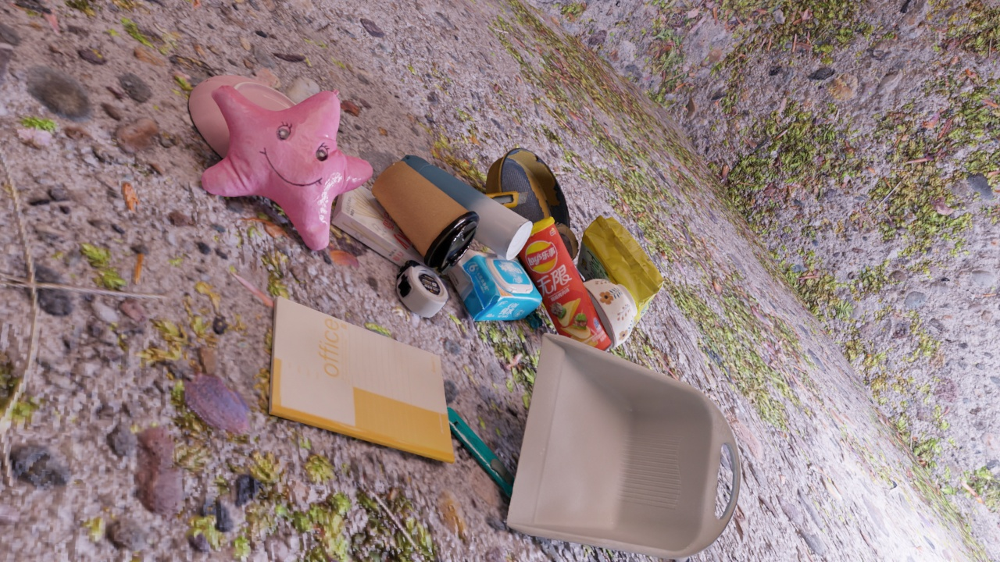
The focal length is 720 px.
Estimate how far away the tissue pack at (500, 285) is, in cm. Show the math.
Edge pixels: (453, 286), (535, 286)
Real size across the line of sight ≈ 11.6 cm
Size in pixels = 535 - 453 = 82 px
Distance = focal length · real size / size in pixels = 720 · 11.6 / 82 = 101.9 cm
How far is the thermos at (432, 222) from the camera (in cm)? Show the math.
Edge pixels: (375, 180), (465, 250)
Real size across the line of sight ≈ 14.8 cm
Size in pixels = √((465 - 375)² + (250 - 180)²) = 114 px
Distance = focal length · real size / size in pixels = 720 · 14.8 / 114 = 93.5 cm
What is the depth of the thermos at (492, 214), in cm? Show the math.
Edge pixels: (402, 158), (529, 236)
Real size across the line of sight ≈ 21.4 cm
Size in pixels = √((529 - 402)² + (236 - 158)²) = 149 px
Distance = focal length · real size / size in pixels = 720 · 21.4 / 149 = 103.4 cm
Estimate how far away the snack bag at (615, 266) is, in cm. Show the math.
Edge pixels: (583, 234), (655, 295)
Real size across the line of sight ≈ 16.3 cm
Size in pixels = √((655 - 583)² + (295 - 234)²) = 94 px
Distance = focal length · real size / size in pixels = 720 · 16.3 / 94 = 124.9 cm
